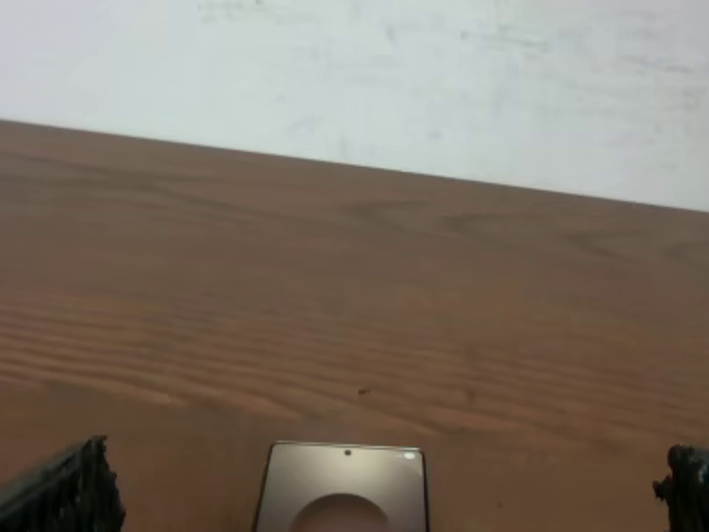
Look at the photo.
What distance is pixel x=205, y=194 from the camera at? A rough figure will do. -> 21 inches.
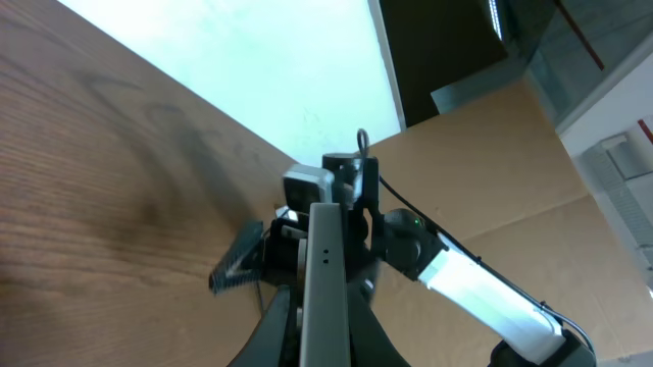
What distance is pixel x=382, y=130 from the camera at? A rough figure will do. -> 44 inches.
